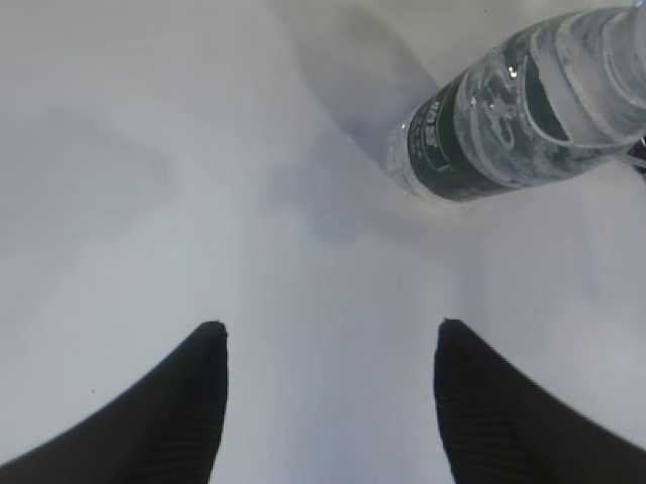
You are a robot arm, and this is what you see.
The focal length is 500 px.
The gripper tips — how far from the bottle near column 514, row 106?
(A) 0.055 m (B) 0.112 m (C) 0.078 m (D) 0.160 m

B

